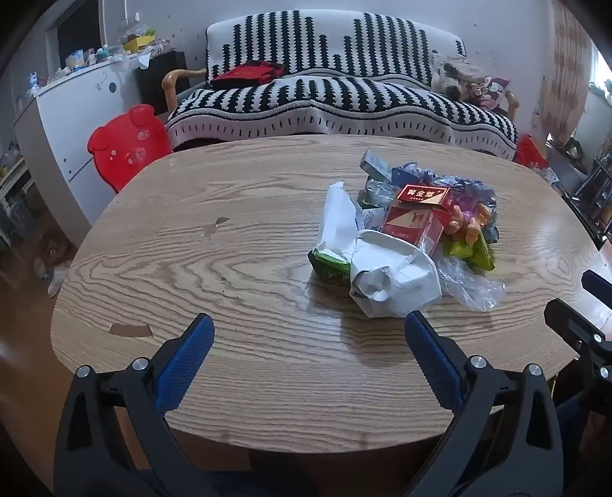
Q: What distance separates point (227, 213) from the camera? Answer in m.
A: 0.311 m.
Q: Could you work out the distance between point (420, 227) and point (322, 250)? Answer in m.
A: 0.093 m.
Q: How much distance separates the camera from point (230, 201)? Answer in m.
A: 0.328 m.
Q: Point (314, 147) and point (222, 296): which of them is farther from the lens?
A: Point (314, 147).
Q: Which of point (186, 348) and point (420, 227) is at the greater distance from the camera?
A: Point (420, 227).
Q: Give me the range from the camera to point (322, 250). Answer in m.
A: 0.204 m.
